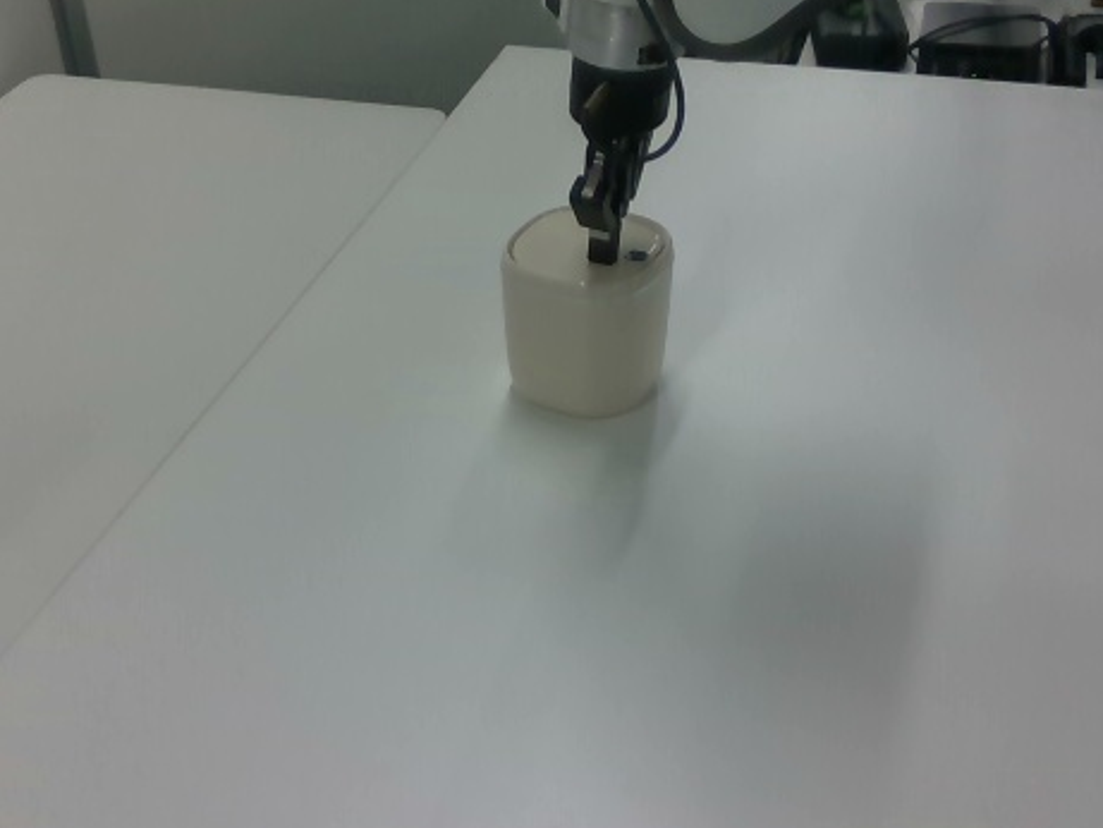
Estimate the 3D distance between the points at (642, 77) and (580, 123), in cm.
5.8
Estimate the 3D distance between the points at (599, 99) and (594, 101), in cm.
0.5
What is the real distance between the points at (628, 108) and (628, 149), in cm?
5.9
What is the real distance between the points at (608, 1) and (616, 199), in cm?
16.7
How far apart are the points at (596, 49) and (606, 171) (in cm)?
9.6
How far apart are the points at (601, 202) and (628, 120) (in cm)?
6.2
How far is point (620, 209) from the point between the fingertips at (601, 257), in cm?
5.3
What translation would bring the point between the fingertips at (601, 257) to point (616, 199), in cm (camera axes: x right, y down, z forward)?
0.4, -3.7, -5.7
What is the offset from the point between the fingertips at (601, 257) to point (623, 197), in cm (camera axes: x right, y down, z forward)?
0.9, -3.8, -6.1
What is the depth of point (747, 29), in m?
0.890
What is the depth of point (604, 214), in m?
1.098
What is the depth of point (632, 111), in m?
1.058
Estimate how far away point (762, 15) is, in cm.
88.3
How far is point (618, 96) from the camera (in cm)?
105.1
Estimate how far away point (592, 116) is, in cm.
106.9
